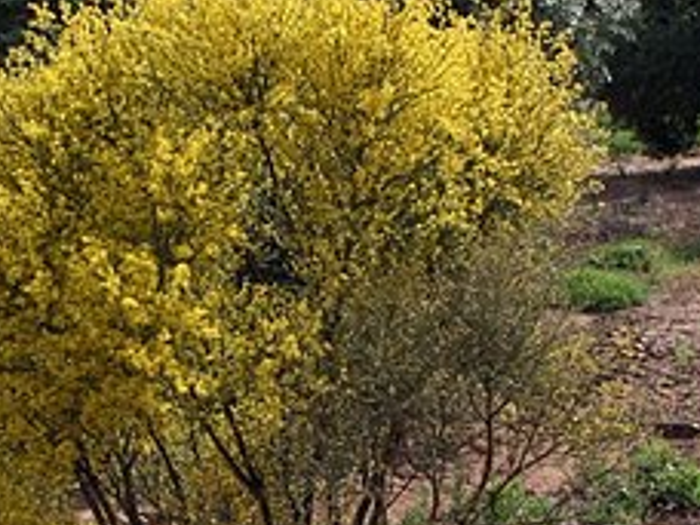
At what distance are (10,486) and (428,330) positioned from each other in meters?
1.96

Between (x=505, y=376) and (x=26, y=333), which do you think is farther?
(x=505, y=376)

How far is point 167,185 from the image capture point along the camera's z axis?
22.7ft

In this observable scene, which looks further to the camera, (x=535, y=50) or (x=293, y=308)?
(x=535, y=50)

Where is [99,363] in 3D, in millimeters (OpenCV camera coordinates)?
(-997, 403, 6615)

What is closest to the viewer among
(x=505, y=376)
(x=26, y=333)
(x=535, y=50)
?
(x=26, y=333)

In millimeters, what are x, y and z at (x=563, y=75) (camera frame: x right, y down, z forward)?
(1286, -1133, 10401)

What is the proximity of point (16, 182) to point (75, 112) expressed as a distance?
0.39 m

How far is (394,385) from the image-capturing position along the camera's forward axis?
295 inches

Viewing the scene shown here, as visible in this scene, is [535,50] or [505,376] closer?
[505,376]

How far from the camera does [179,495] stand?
756 cm

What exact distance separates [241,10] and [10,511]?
240cm

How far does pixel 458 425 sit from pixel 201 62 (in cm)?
210

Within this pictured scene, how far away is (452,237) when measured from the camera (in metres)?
8.24

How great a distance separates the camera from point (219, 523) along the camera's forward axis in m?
7.71

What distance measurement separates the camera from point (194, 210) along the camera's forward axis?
6929 mm

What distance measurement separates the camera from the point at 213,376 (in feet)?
22.5

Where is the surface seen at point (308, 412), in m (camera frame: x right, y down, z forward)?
(-0.19, 0.67, 7.45)

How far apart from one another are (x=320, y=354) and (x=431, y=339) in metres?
0.50

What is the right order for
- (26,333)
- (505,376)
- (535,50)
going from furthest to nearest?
(535,50) → (505,376) → (26,333)

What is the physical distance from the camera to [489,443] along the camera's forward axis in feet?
26.2

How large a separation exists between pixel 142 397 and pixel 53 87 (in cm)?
140

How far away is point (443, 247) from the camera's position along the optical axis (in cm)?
817
